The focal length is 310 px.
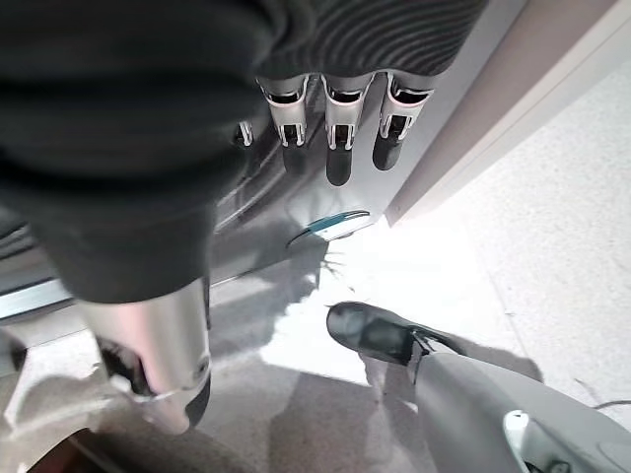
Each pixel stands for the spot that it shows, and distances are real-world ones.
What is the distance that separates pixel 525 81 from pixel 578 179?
46.3 centimetres

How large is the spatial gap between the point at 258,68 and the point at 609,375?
2.101 ft

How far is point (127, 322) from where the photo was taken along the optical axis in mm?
85

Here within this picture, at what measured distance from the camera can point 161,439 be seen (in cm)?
48.6

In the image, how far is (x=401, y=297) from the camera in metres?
0.500

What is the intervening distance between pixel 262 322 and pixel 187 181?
468mm

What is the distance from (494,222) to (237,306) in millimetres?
437

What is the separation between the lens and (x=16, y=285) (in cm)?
26.6

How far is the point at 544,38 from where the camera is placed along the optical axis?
0.472 ft

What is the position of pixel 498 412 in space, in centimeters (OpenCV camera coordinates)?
(11.4, 9.3, 18.0)

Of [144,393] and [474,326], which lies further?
[474,326]

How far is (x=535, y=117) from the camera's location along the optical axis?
0.209m

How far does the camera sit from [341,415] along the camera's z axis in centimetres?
47.9

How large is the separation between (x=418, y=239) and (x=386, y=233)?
0.168 ft

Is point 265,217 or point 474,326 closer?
point 265,217

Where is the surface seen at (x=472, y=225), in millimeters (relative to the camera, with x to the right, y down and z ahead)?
(276, -43, 501)

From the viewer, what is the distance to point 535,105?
0.188 metres

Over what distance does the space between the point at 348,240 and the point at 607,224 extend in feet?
1.317

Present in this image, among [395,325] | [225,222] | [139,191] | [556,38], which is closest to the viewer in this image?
[139,191]

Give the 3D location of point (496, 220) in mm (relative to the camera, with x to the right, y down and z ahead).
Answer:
(312, -50, 498)

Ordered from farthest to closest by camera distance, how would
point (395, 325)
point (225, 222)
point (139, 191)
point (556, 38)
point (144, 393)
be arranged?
point (395, 325)
point (225, 222)
point (556, 38)
point (144, 393)
point (139, 191)

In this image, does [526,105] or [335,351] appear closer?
[526,105]

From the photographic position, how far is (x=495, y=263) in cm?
48.9
